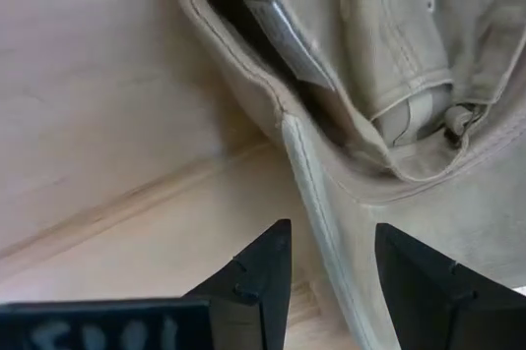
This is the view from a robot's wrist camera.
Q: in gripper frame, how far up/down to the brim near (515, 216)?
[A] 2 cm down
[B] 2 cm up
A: A
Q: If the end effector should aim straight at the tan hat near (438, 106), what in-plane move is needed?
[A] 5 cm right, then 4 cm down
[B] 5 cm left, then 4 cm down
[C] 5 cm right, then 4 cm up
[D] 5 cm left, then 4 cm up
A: C
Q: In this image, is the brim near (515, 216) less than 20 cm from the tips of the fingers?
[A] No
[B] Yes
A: B
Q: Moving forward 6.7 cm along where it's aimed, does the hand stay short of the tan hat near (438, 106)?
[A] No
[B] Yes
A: A
